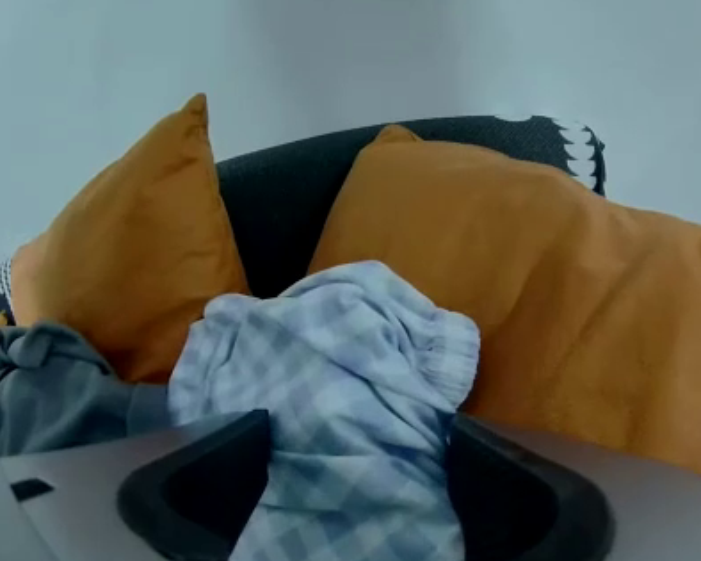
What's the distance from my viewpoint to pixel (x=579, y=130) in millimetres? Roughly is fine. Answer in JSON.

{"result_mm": 219}

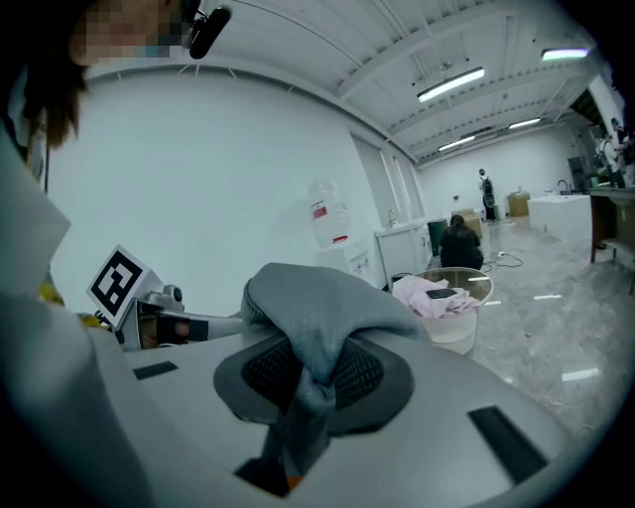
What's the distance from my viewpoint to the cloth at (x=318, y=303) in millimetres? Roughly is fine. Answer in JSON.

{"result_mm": 90}

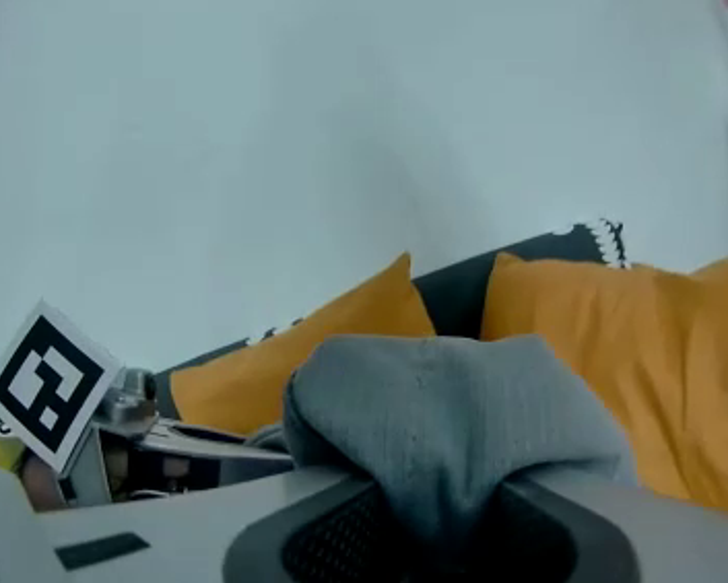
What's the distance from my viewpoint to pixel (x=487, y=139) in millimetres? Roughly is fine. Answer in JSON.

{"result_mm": 500}

